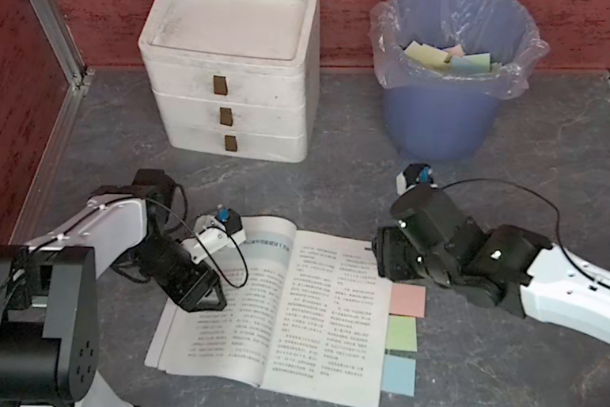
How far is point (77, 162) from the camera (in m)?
1.086
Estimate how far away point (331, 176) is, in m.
1.054
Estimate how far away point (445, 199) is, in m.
0.622
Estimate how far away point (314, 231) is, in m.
0.992
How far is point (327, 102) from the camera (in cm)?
118.7
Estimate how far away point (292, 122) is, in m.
1.001
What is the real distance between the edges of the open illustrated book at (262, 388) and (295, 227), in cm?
25.4
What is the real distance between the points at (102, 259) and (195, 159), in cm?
51.5
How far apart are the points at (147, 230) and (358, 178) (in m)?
0.451
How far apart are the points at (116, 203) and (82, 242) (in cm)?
12.3
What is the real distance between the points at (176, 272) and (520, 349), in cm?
52.5
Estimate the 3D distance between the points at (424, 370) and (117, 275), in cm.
46.1
